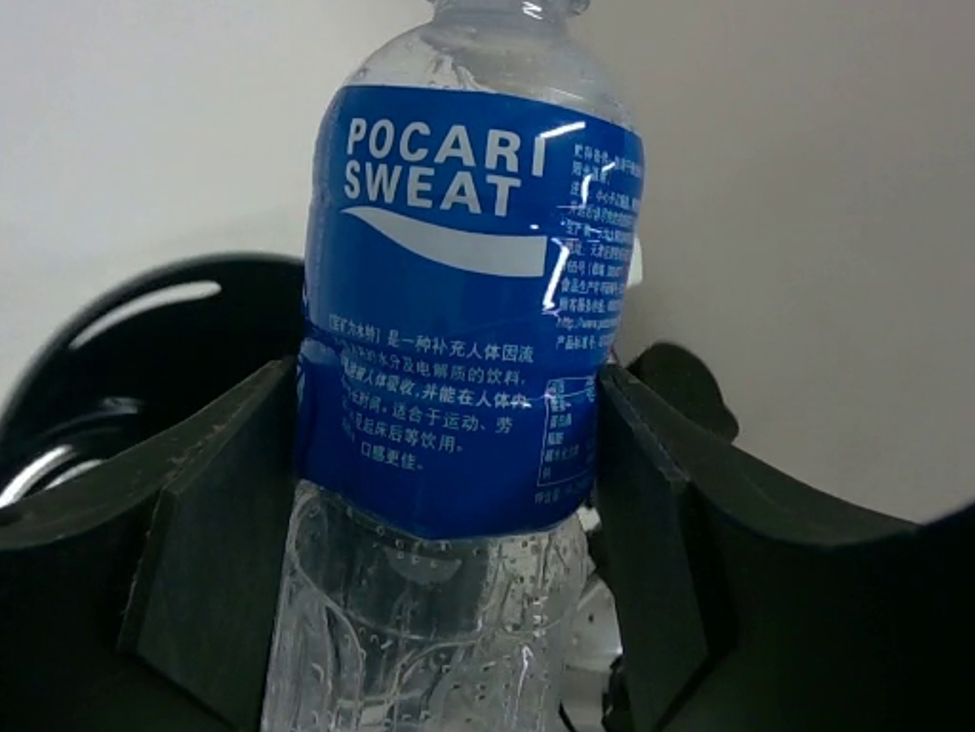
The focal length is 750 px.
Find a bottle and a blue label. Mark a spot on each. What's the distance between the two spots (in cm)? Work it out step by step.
Bottle: at (478, 170), depth ~ 11.3 cm
Blue label: at (469, 227), depth ~ 11.4 cm
Gap in the image plane ~ 0.9 cm
Depth gap = 11.4 - 11.3 = 0.1 cm
Total distance = sqrt(gap in the image plane**2 + depth gap**2) = sqrt(0.9**2 + 0.1**2) = 0.9 cm
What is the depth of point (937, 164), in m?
0.59
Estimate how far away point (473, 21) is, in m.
0.13
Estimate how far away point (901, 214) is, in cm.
61.8
